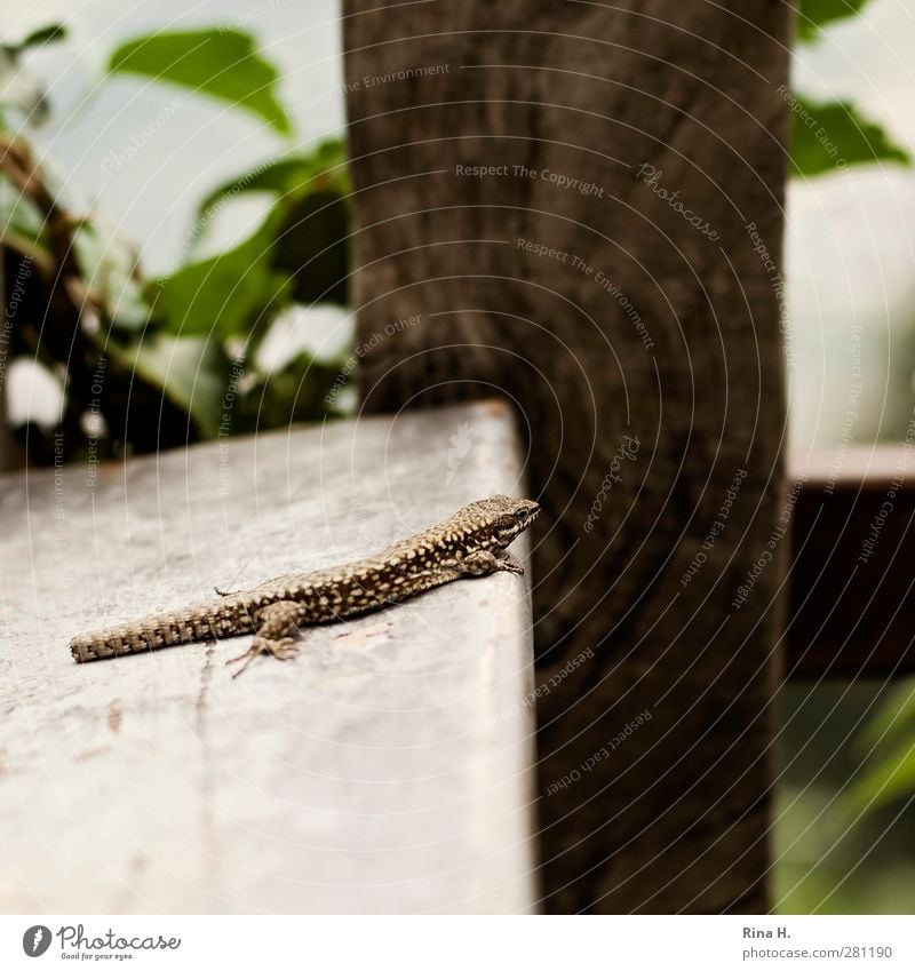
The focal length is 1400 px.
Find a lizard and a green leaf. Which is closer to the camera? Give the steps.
Lizard: pixel (331, 588), depth ≈ 23.5 cm
Green leaf: pixel (207, 68), depth ≈ 37.4 cm
Compare the depths: 23.5 < 37.4
Answer: lizard
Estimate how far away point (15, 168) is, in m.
0.386
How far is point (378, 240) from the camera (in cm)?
32.3
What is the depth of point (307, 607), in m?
0.233
